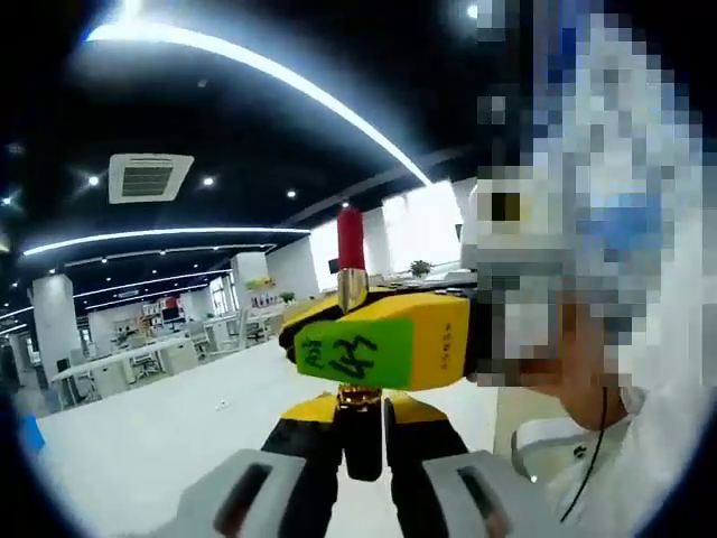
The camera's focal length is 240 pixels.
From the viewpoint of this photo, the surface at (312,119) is 2.35 metres away.
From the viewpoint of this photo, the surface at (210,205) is 3.41 metres away.
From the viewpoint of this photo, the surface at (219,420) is 0.40 metres away.
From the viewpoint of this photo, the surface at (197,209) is 3.29 metres away.
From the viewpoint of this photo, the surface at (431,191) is 4.82 metres away.
